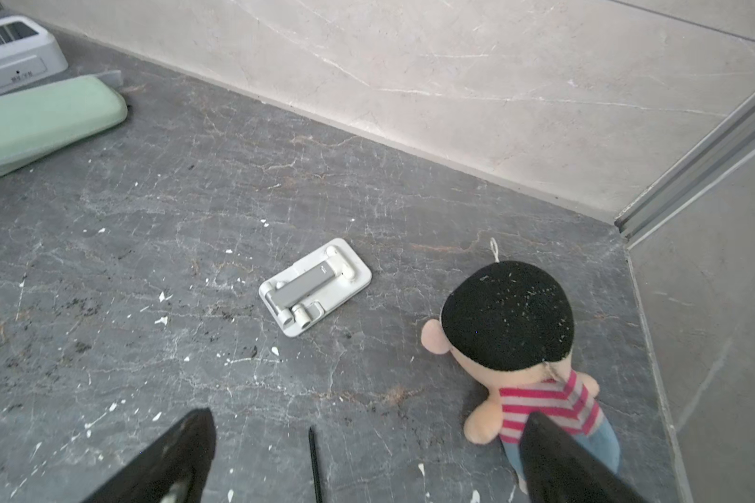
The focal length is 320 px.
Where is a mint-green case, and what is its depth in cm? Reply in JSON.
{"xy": [2, 131], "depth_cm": 35.0}
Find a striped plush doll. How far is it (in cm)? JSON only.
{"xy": [505, 326], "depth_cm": 25.8}
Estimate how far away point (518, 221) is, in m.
0.452
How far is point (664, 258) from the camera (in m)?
0.405
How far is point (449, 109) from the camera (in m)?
0.454
